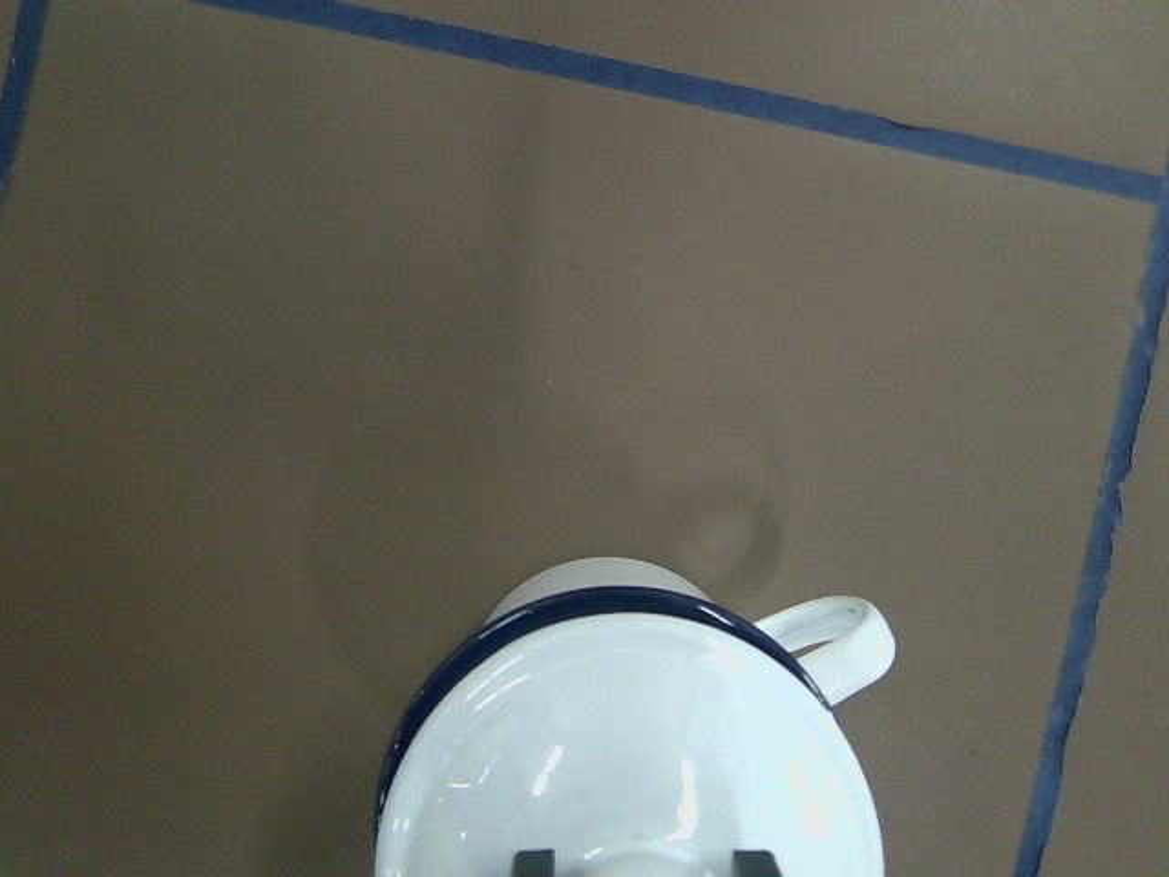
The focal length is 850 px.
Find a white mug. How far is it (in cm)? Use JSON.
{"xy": [621, 750], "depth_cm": 15.9}
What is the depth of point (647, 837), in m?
0.153
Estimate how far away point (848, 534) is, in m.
0.289
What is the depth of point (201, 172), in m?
0.288
